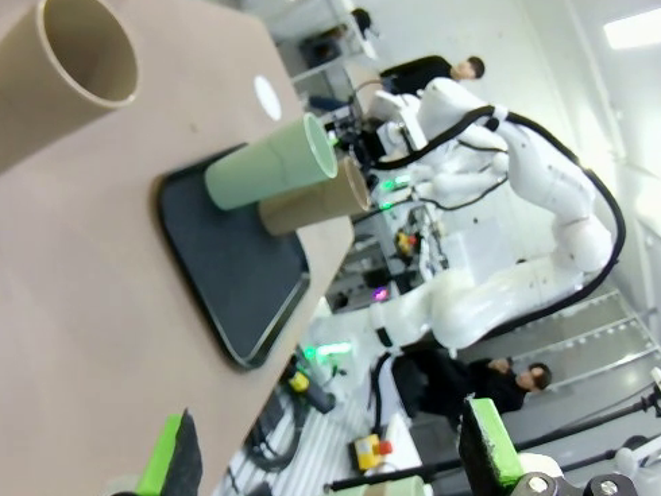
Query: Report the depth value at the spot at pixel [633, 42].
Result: 284 cm
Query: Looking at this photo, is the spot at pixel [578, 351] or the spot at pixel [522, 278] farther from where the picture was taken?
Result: the spot at pixel [578, 351]
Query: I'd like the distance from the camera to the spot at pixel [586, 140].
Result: 433 cm
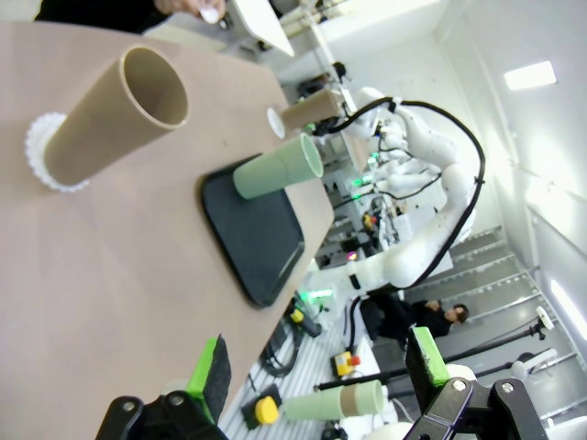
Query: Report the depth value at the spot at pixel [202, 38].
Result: 250 cm
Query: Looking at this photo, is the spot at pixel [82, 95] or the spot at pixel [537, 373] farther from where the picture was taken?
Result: the spot at pixel [537, 373]
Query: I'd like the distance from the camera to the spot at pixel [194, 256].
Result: 48 cm
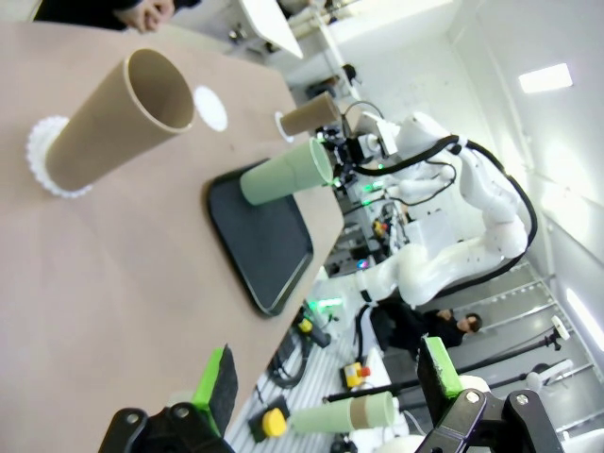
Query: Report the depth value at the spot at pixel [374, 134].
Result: 74 cm
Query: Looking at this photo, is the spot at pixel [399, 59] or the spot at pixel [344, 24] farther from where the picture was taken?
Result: the spot at pixel [399, 59]
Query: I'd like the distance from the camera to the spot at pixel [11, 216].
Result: 23 cm
